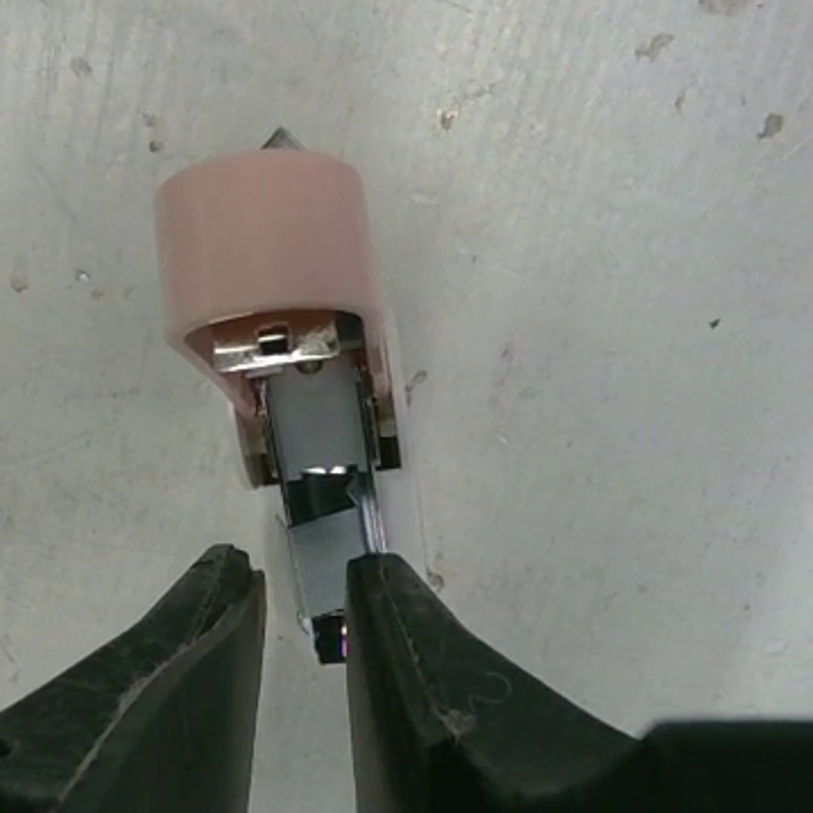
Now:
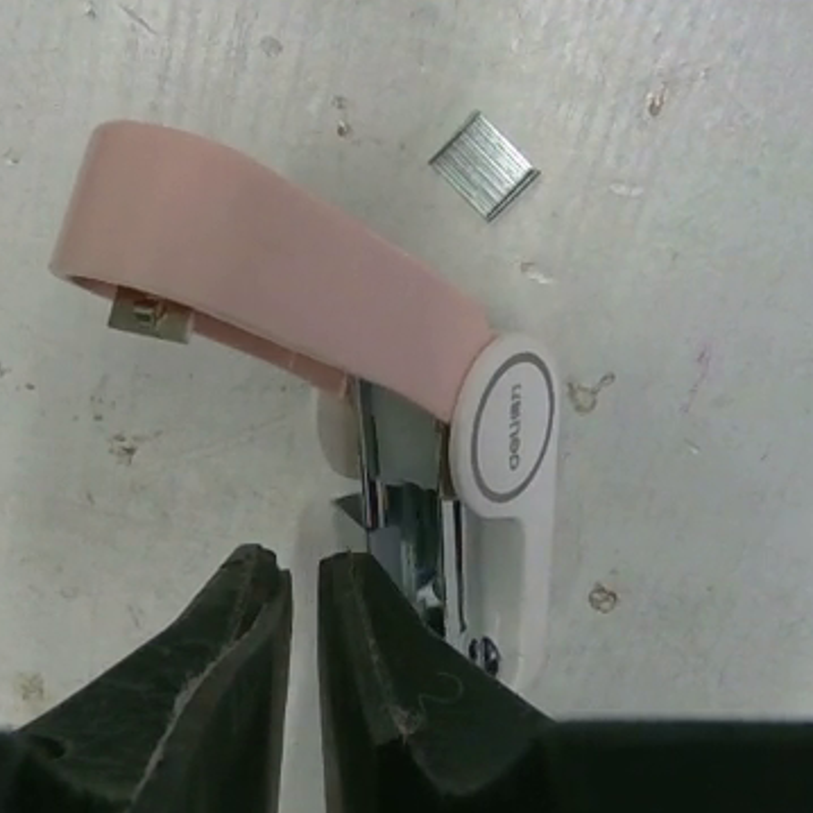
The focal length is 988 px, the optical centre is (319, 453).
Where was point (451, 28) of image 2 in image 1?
[251, 48]
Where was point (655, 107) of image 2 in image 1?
[447, 121]
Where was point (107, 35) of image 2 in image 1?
out of view
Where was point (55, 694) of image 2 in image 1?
out of view
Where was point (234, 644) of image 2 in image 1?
on the gripper
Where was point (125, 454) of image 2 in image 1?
out of view
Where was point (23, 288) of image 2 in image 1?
out of view
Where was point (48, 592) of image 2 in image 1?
out of view
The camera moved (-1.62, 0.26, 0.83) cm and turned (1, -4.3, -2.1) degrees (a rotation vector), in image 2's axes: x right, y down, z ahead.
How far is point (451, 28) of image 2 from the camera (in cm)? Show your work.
Match in image 1: (251, 48)
Lens distortion: small
Without the rotation = (251, 48) rotated by (-1, 4.3, 2.1) degrees = (340, 68)
Disparity in x = 340 - 451 = -111 px
Pixels from centre = 340 - 319 = 21 px
Depth = (focal length × move right - pixels from centre × move ahead) / disparity = (988 × (-1.62) - 21 × 0.83) / (-111) = (-1600.56 - 17.43) / (-111) = -1617.99 / (-111) = 14.6 cm
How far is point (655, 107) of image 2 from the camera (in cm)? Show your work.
Match in image 1: (447, 121)
Lens distortion: small
Without the rotation = (447, 121) rotated by (-1, 4.3, 2.1) degrees = (534, 142)
Disparity in x = 534 - 655 = -121 px
Pixels from centre = 534 - 319 = 215 px
Depth = (focal length × move right - pixels from centre × move ahead) / disparity = (988 × (-1.62) - 215 × 0.83) / (-121) = (-1600.56 - 178.45) / (-121) = -1779.01 / (-121) = 14.7 cm
